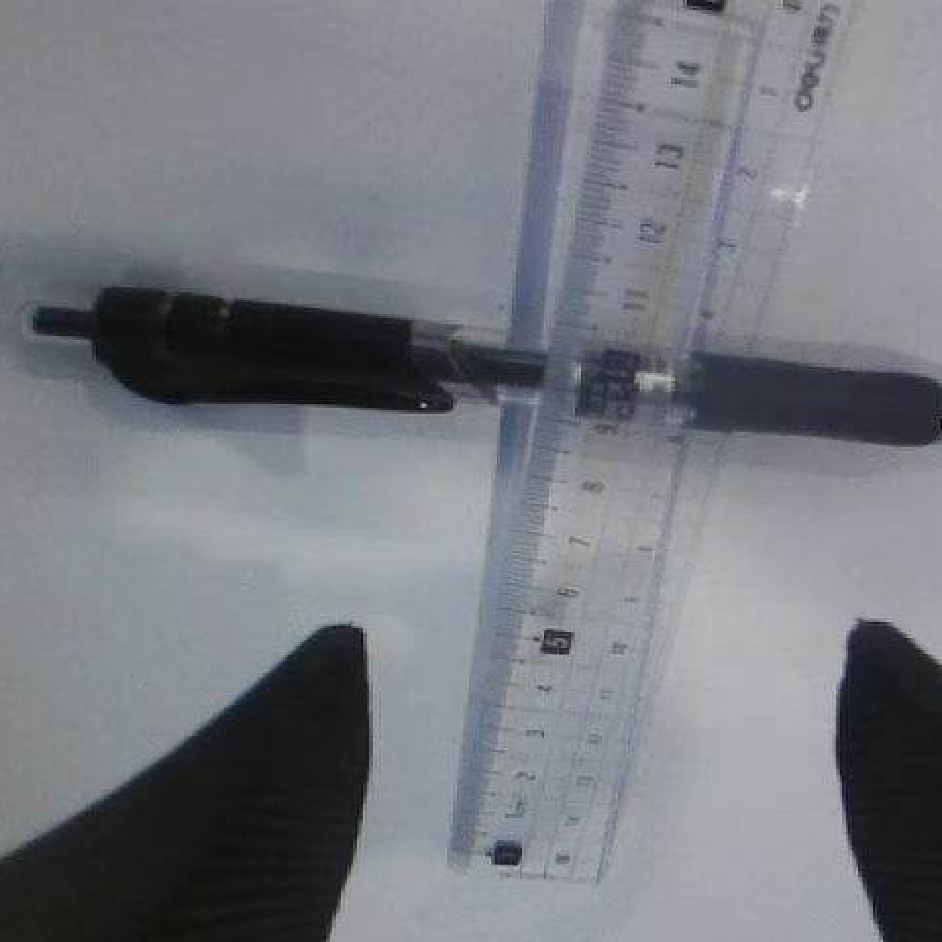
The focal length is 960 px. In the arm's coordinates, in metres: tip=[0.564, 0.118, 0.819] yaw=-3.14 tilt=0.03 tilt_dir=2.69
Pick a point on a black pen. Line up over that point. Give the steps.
Black pen: pixel (509, 367)
Where the gripper would land: (596, 545)
Error right in the image ≈ -0.013 m
Error up in the image ≈ 0.031 m
Image right, in the arm's axes = (cos(yaw), sin(yaw)) = (cos(-3.14), sin(-3.14)) = (-1.000, -0.002)
Image up, in the arm's axes = (-sin(yaw), cos(yaw)) = (0.002, -1.000)
Move = error right × image right + error up × image up = -0.013 × (-1.000, -0.002) + 0.031 × (0.002, -1.000) = (0.013, -0.031) m
Target = tip + move = (0.564, 0.118) + (0.013, -0.031) = (0.577, 0.087) m
Distance to move = √(0.013² + (-0.031)²) = 0.034 m
Already lined up (within 0.02 m)? 0.034 ≥ 0.02, so no
